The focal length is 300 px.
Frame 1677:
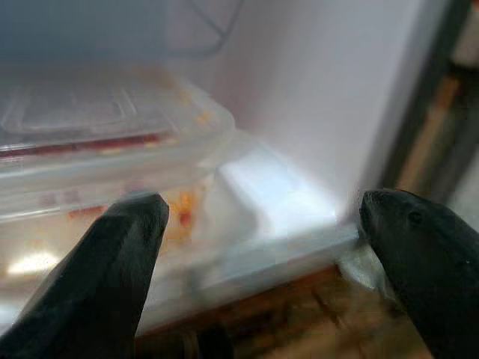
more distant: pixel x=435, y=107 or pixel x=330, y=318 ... pixel x=330, y=318
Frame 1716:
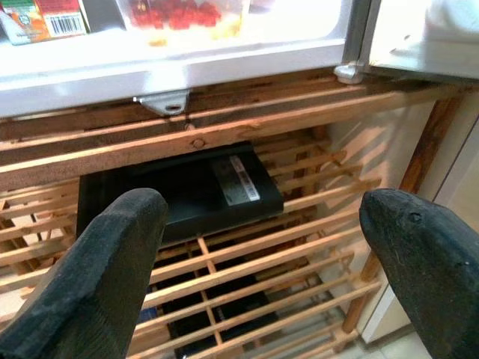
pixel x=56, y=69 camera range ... 23 cm
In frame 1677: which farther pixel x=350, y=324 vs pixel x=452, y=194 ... pixel x=350, y=324
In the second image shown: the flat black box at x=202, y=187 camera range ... 41 cm
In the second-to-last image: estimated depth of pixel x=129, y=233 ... 7 cm
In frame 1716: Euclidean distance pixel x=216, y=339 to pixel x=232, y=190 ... 27 cm
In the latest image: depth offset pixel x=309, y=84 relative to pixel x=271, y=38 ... 4 cm
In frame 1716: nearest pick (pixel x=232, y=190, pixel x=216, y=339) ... pixel x=232, y=190
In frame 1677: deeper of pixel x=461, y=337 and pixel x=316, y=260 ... pixel x=316, y=260
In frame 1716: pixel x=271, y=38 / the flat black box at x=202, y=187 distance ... 21 cm
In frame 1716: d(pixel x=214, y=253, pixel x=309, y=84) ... 22 cm
